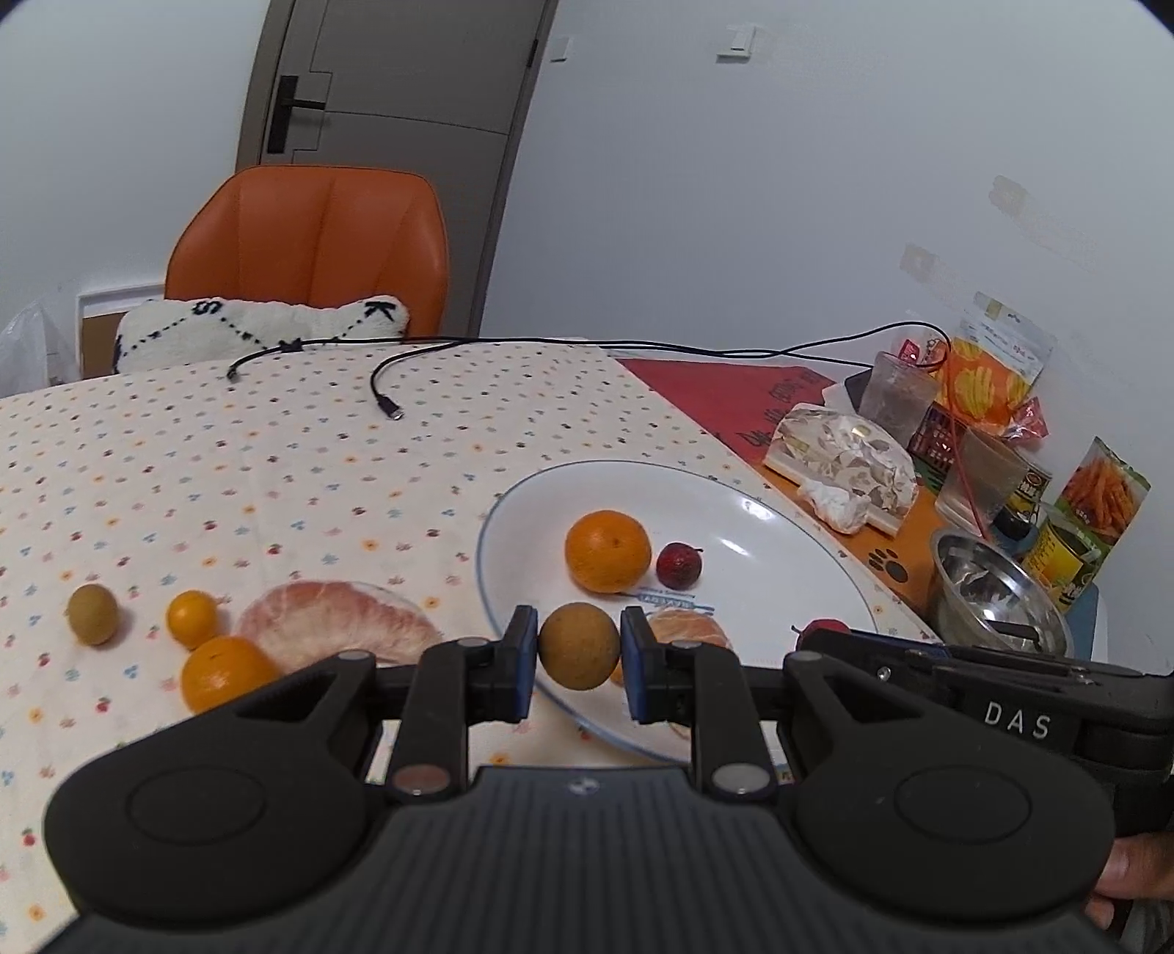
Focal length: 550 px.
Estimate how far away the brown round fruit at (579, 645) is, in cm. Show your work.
True size ≈ 2.3 cm
Edges: (579, 602), (579, 690)
Size in the image = 690 - 602 = 88 px
Depth = focal length · true size / size in the image = 550 · 2.3 / 88 = 14.4 cm
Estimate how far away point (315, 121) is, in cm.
113.9
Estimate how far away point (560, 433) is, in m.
0.427
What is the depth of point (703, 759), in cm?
6.6
